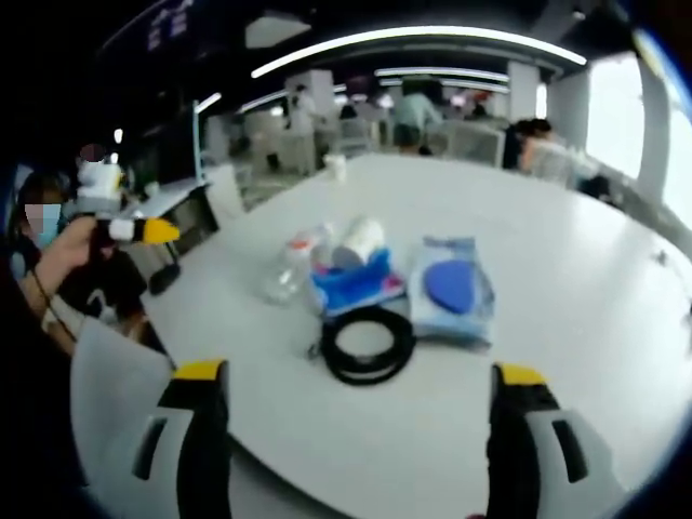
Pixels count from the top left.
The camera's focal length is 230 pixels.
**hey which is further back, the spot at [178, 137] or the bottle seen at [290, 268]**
The spot at [178, 137]

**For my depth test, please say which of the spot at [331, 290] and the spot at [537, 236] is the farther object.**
The spot at [537, 236]

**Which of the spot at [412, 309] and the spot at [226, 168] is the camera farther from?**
The spot at [226, 168]

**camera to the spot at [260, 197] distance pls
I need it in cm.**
Roughly 303.8 cm

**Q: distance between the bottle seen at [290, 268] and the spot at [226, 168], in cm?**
Roughly 185.4 cm

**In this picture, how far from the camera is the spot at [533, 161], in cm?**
Roughly 122.7 cm

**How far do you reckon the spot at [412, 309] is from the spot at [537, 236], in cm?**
Roughly 40.0 cm

